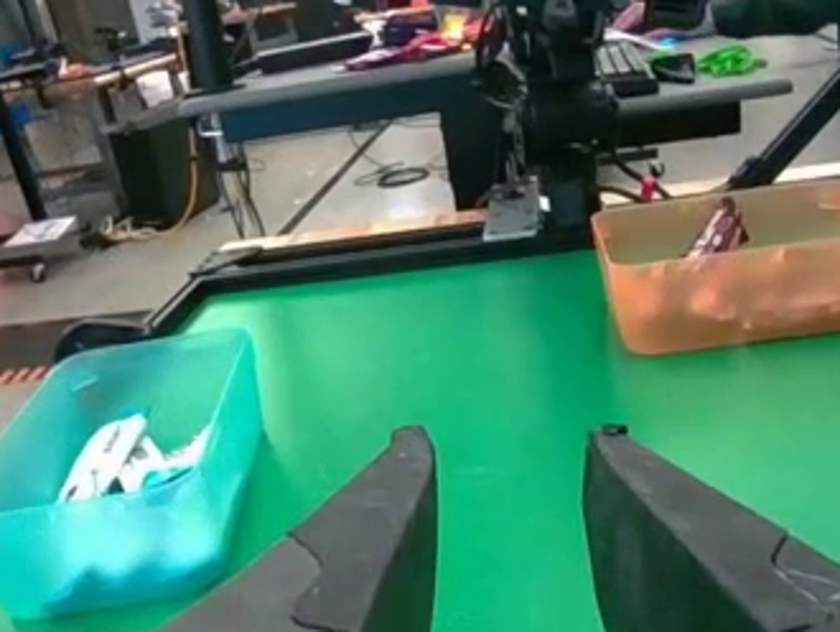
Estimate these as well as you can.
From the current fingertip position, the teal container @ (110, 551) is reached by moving 6.3 in left, 6.8 in down and 8.7 in forward.
